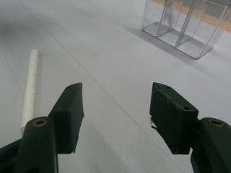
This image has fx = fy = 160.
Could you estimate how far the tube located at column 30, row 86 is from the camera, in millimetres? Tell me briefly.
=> Looking through the camera, the tube located at column 30, row 86 is about 194 mm away.
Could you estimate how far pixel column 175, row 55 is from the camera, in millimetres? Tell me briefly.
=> Looking through the camera, pixel column 175, row 55 is about 275 mm away.
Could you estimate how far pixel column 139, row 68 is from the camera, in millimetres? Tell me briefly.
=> Looking through the camera, pixel column 139, row 68 is about 247 mm away.
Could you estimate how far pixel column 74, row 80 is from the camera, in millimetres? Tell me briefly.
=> Looking through the camera, pixel column 74, row 80 is about 222 mm away.
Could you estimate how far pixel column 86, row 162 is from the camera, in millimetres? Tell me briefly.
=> Looking through the camera, pixel column 86, row 162 is about 151 mm away.
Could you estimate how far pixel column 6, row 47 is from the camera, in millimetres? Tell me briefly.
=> Looking through the camera, pixel column 6, row 47 is about 265 mm away.
